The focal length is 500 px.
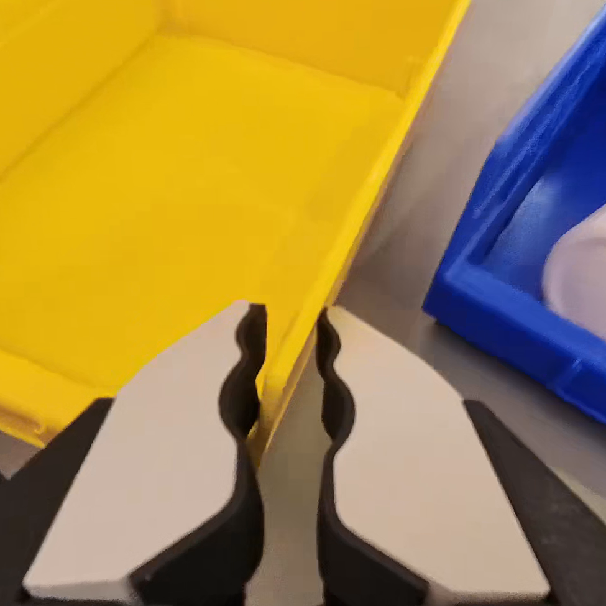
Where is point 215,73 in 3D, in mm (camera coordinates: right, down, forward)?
(-55, -141, 329)

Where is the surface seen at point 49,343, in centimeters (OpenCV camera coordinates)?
(-11.0, 1.9, 21.3)

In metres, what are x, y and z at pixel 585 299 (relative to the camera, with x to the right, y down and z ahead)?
(0.130, 0.000, 0.236)

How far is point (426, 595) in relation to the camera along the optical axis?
0.197 feet

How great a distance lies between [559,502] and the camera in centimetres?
7.3

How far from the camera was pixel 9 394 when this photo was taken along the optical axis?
0.14 metres

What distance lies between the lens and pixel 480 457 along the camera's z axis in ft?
0.26

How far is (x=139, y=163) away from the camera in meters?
0.28

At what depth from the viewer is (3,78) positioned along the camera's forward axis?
0.25 meters

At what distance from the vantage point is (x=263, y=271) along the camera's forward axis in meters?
0.24

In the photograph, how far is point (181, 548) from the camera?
0.207ft

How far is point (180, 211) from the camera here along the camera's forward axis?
0.859ft
